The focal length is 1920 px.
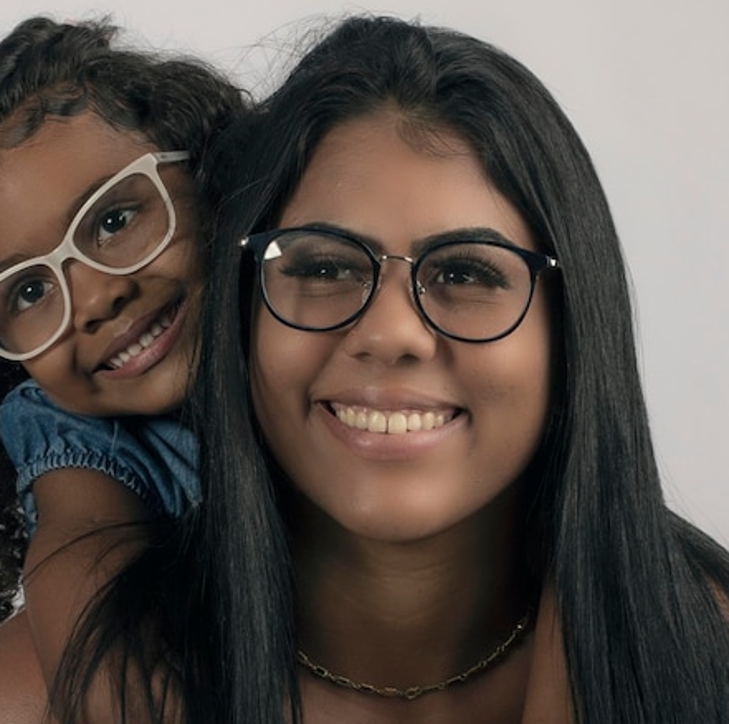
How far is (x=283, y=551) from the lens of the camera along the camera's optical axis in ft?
7.87

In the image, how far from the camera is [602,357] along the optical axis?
90.7 inches

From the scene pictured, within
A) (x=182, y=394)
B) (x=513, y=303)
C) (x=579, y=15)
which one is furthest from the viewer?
(x=579, y=15)

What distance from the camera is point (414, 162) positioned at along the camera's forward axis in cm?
225

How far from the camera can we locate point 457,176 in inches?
88.4

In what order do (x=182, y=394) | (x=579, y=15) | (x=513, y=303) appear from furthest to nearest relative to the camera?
(x=579, y=15) > (x=182, y=394) > (x=513, y=303)

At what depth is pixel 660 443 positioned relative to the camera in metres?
4.27

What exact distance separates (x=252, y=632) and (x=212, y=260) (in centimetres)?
49

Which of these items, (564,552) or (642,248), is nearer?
(564,552)

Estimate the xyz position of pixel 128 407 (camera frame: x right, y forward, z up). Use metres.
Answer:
(-0.35, 2.83, -0.07)

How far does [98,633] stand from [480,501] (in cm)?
50

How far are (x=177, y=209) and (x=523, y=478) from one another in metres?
0.70

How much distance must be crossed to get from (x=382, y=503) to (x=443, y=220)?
13.3 inches

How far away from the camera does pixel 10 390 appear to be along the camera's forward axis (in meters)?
3.15

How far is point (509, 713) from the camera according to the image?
101 inches

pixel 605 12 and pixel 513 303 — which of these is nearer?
pixel 513 303

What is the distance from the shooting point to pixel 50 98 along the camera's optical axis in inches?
112

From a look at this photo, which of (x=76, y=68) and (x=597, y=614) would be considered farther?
(x=76, y=68)

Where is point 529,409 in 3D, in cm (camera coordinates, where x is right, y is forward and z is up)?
(20, 229, -6)

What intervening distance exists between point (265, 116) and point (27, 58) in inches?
24.5

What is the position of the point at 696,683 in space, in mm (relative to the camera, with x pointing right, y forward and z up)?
(420, 2413, -406)

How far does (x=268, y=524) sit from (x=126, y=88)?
2.84 ft

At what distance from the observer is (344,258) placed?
2.24 m
